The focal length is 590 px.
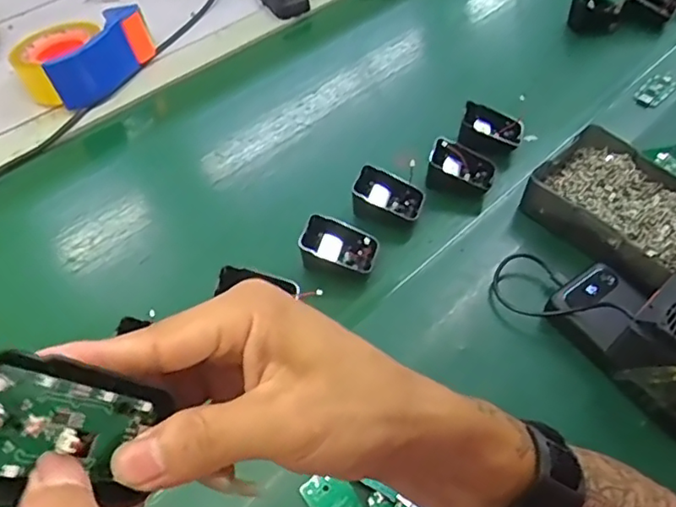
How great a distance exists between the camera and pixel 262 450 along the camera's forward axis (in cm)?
20.6

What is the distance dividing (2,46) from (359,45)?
0.485 m

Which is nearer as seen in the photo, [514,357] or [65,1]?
[514,357]

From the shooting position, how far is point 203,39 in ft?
2.614

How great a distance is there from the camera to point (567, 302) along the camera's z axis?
0.499 metres

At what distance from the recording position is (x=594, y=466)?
31.1cm

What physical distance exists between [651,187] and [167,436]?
0.534m

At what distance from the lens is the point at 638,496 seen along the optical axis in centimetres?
31.4

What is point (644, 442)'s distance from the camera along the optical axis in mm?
459

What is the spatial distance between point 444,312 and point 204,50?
51.8 cm

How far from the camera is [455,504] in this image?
0.896ft

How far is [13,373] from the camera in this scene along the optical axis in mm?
183

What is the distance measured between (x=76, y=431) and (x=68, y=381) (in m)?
0.017

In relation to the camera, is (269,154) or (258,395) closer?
(258,395)

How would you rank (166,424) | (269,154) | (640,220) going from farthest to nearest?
1. (269,154)
2. (640,220)
3. (166,424)

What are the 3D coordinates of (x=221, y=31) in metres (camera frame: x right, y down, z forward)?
(-0.158, -0.303, 0.805)

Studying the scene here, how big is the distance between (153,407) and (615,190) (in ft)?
1.666

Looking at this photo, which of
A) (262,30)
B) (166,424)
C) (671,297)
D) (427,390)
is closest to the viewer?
(166,424)

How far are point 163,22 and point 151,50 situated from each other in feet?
0.892

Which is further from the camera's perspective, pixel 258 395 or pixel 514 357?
pixel 514 357

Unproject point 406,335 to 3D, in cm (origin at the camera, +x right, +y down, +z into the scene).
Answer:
(6.1, 7.2, 51.5)

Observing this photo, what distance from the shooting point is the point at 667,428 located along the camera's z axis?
0.449m

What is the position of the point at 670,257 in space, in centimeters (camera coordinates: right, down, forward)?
(29.7, 0.3, 51.8)
